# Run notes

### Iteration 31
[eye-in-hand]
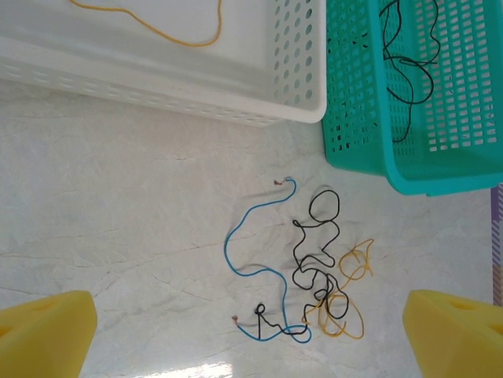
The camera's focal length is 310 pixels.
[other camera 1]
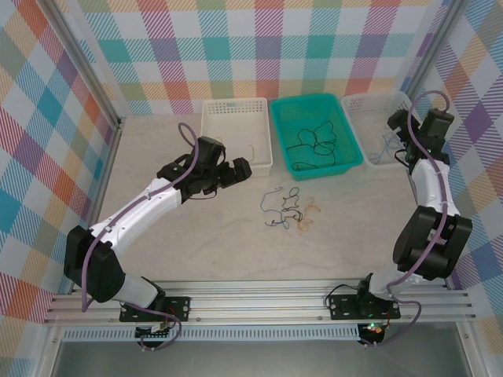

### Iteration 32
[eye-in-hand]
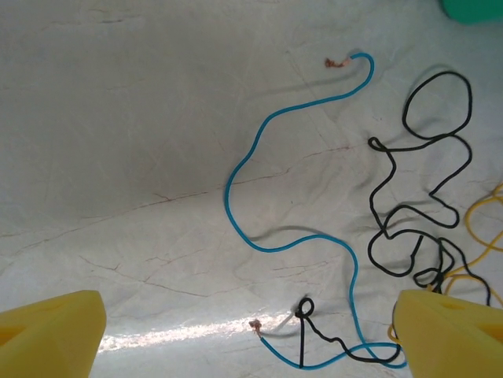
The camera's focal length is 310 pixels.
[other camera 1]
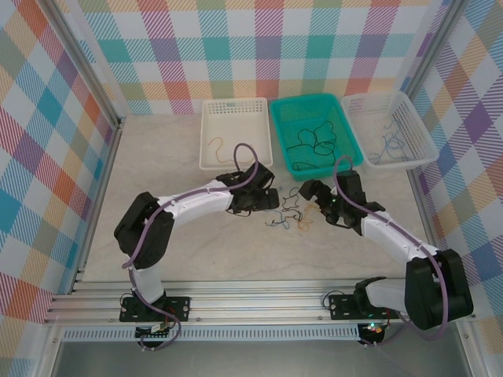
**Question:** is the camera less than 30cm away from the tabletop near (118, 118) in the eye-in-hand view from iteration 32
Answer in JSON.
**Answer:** {"estimate": true}

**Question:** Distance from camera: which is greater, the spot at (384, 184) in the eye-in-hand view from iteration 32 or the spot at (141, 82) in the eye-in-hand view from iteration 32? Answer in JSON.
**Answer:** {"estimate": "spot at (384, 184) in the eye-in-hand view from iteration 32"}

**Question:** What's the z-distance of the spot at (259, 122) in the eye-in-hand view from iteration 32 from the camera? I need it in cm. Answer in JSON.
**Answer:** {"estimate_cm": 15.1}

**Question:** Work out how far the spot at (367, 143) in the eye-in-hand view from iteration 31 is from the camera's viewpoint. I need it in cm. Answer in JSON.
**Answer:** {"estimate_cm": 28.5}

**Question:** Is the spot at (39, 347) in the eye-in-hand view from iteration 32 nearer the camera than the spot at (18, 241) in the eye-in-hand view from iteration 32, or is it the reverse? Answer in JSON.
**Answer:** {"estimate": "spot at (39, 347) in the eye-in-hand view from iteration 32"}

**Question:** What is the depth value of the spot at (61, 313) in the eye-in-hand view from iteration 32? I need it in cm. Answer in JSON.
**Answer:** {"estimate_cm": 7.4}

